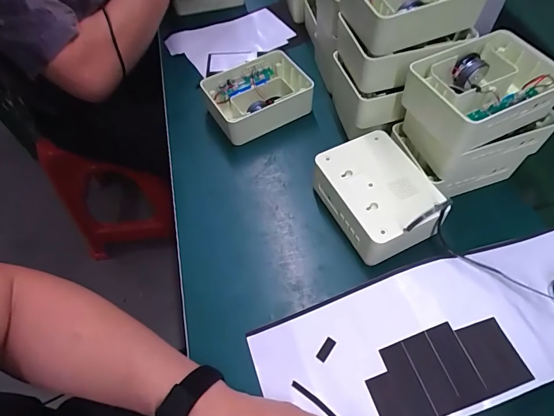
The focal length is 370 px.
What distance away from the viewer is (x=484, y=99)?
398 mm

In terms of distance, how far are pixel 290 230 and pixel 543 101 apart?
30.7 centimetres

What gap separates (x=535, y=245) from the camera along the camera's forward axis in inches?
17.24

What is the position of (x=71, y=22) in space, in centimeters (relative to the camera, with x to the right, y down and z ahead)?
(-27.7, -25.0, 50.8)

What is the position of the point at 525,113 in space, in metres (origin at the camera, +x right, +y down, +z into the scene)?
(0.262, -0.100, 0.390)

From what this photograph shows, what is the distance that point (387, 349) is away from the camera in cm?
36.6

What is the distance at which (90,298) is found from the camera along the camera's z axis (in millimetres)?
362

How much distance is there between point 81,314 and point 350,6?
434 millimetres

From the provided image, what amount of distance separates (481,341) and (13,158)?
1795 mm

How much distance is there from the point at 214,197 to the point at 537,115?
39.4 cm

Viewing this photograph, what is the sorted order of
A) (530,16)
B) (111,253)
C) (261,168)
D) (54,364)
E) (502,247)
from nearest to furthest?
(54,364), (502,247), (261,168), (530,16), (111,253)

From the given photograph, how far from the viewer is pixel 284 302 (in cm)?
41.7

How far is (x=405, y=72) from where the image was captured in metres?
0.431

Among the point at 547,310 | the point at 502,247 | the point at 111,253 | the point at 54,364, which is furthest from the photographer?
the point at 111,253

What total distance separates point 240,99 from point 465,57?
0.301 metres

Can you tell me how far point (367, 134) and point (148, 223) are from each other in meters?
0.864

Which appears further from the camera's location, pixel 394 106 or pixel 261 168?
pixel 261 168

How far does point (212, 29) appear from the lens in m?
0.702

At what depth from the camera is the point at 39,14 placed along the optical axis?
48.8 centimetres

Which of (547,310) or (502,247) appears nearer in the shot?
(547,310)

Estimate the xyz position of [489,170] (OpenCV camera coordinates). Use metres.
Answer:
(0.257, -0.046, 0.448)

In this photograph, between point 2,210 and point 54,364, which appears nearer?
point 54,364

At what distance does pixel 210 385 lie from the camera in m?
0.321
